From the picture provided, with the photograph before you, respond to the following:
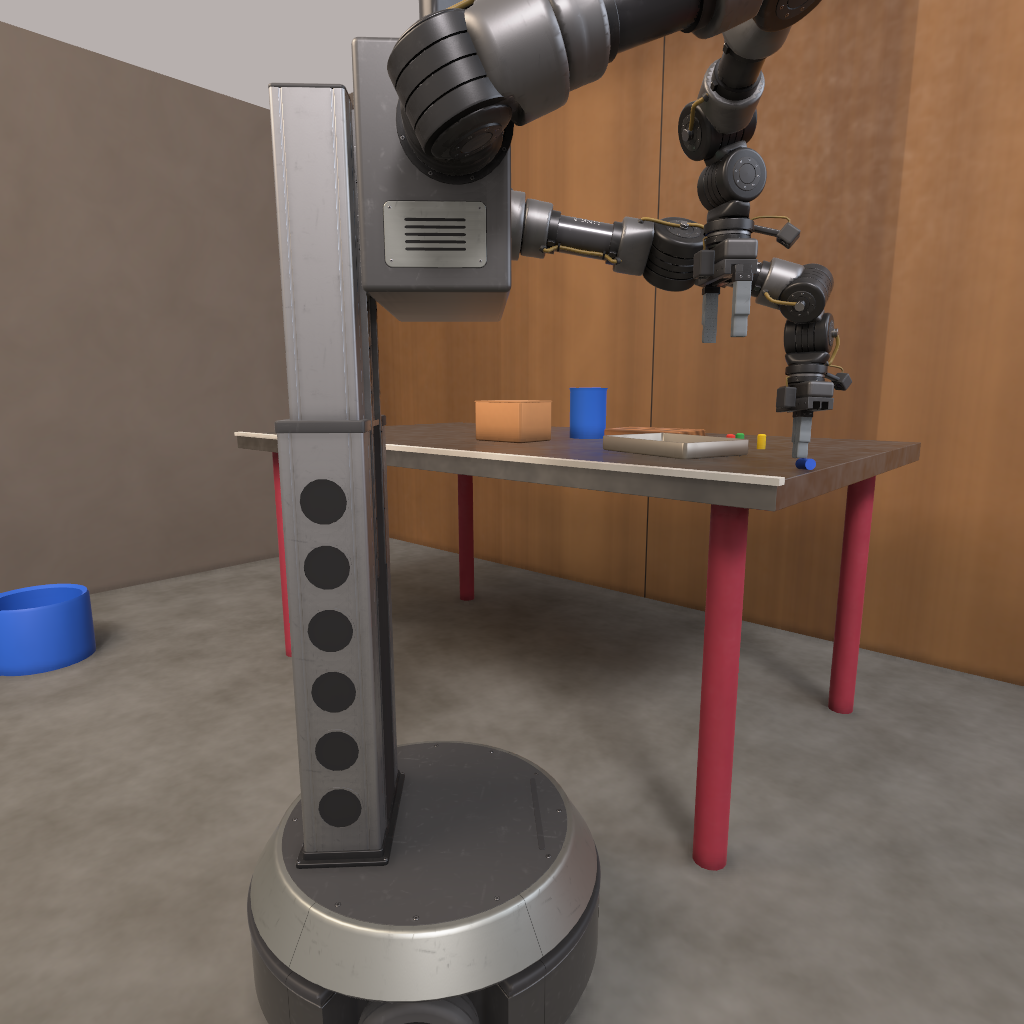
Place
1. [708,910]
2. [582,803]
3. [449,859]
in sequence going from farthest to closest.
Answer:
[582,803]
[708,910]
[449,859]

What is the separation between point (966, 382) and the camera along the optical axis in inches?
83.55

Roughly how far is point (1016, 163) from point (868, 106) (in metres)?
0.501

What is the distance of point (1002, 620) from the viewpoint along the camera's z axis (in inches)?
84.41

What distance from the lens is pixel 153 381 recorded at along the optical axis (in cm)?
321.4

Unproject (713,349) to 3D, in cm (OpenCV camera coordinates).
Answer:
(81.5, -65.7, 267.1)

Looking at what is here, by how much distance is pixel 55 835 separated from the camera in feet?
4.681

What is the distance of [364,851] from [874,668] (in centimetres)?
195.5

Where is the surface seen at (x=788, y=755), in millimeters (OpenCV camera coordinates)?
(725, 639, 1732)

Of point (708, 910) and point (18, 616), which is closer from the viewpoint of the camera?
point (708, 910)

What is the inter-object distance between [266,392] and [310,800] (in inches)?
121.46

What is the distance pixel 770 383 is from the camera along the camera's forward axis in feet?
8.325

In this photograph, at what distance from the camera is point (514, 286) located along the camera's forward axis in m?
3.320

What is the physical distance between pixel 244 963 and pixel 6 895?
0.537 metres

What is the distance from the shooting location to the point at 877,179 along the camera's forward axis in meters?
2.210

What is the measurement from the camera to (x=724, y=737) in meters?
1.265

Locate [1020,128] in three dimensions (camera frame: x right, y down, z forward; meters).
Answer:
(1.502, -1.133, 1.951)

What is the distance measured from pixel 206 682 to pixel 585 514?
180.2 cm

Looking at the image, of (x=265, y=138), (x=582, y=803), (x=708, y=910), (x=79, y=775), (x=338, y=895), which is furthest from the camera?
(x=265, y=138)

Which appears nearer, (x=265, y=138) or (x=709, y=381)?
(x=709, y=381)

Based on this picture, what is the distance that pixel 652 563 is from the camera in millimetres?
3000

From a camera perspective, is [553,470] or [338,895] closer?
[338,895]

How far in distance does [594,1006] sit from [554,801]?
29.8cm
